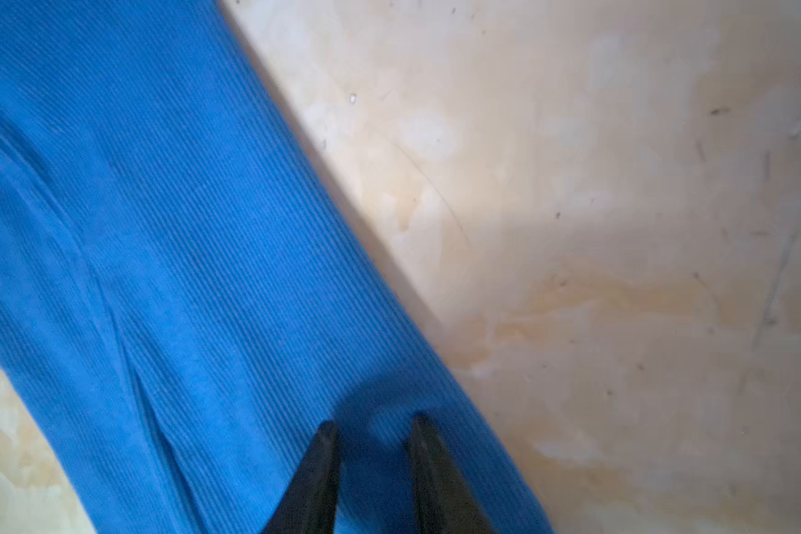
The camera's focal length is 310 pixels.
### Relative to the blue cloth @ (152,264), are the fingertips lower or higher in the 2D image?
Lower

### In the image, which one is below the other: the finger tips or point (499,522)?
Point (499,522)

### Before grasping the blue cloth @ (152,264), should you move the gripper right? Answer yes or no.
No

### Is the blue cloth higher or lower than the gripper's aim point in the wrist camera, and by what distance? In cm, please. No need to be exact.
4 up

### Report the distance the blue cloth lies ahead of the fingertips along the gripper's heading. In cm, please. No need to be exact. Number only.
3

